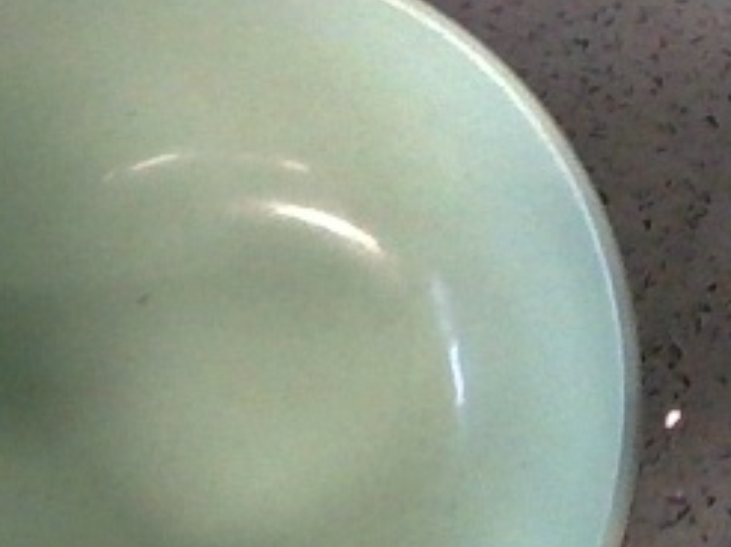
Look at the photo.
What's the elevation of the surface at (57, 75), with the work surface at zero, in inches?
It's 1.6 inches up.
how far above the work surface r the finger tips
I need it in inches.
The tips are 4.2 inches up.
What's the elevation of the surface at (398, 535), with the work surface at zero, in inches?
Its height is 0.0 inches.
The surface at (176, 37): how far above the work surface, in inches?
Its height is 1.7 inches.
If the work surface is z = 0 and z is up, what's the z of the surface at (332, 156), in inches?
Its height is 0.8 inches.
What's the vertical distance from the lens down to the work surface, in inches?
The camera is at 8.2 inches.
